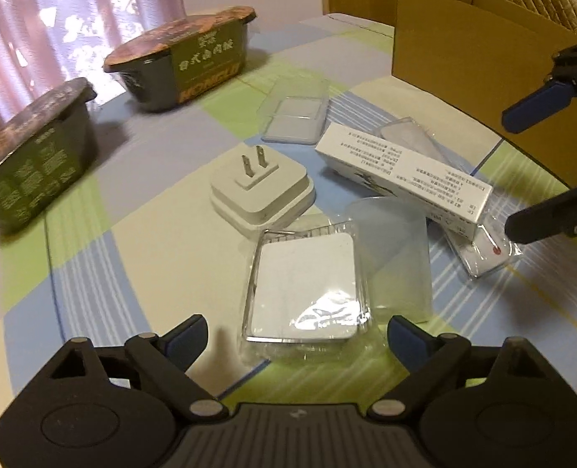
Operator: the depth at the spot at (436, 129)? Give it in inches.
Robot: 11.0in.
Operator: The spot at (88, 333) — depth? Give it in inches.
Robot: 7.1in.
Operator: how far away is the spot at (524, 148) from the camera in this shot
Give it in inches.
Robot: 9.9in.
